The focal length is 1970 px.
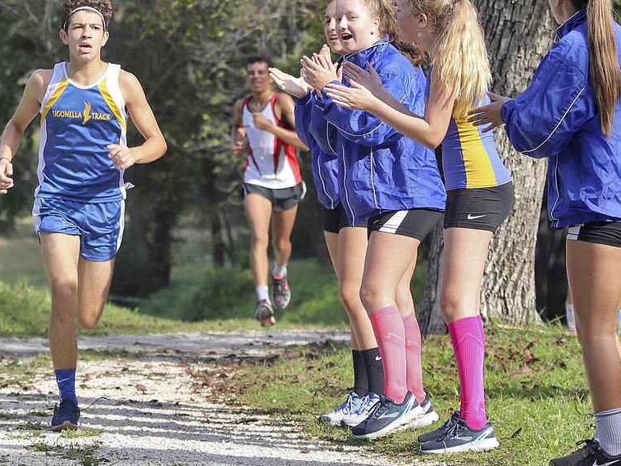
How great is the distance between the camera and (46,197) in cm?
1140

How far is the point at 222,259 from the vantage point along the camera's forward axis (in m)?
63.9

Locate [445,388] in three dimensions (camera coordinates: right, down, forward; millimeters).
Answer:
(888, 1026, 12990)

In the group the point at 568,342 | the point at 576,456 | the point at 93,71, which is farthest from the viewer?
the point at 568,342

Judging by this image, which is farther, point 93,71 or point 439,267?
point 439,267

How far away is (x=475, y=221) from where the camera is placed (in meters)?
9.50

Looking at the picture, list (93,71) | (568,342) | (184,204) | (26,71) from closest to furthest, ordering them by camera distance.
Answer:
(93,71) → (568,342) → (26,71) → (184,204)

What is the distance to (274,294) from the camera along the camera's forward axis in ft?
69.8

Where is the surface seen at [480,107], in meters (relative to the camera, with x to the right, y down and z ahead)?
(0.74, -0.55, 8.62)

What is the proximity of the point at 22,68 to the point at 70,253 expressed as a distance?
3504 cm

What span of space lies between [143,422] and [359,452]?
2374 mm

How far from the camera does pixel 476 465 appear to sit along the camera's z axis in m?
9.11

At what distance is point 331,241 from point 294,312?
32.9 metres

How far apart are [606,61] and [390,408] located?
3.12 metres

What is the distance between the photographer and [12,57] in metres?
46.7

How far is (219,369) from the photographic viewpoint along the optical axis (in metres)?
16.7

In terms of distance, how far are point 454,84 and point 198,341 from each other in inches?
507

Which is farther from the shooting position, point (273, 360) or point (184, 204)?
point (184, 204)

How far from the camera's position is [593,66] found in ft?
25.4

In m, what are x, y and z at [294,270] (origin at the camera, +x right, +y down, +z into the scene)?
(-0.47, 1.07, 56.22)

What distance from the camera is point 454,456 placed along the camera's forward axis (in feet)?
31.0

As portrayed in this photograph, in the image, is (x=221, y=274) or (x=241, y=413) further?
(x=221, y=274)

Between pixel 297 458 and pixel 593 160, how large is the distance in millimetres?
2568
